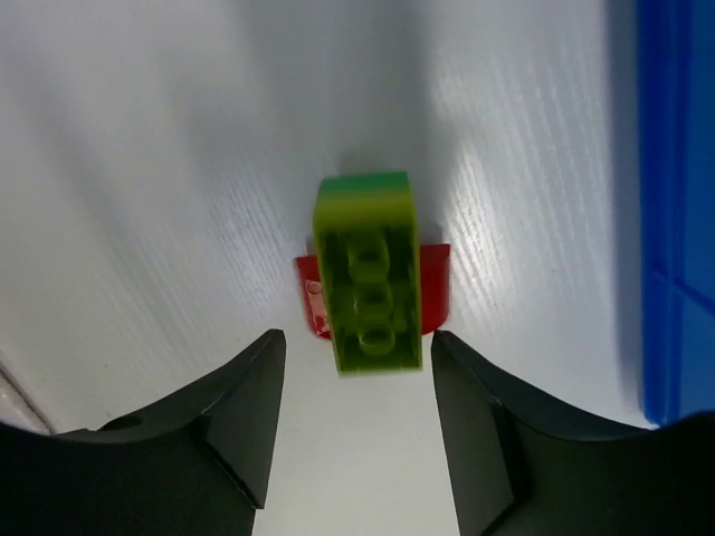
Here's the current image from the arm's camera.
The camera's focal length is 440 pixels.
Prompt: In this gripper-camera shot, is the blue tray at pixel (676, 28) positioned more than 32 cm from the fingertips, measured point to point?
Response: no

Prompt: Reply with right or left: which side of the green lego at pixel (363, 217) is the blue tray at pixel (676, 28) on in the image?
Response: right

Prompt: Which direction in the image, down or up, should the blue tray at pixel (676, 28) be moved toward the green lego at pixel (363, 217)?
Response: down

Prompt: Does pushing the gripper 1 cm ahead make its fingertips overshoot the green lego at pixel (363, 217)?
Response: no

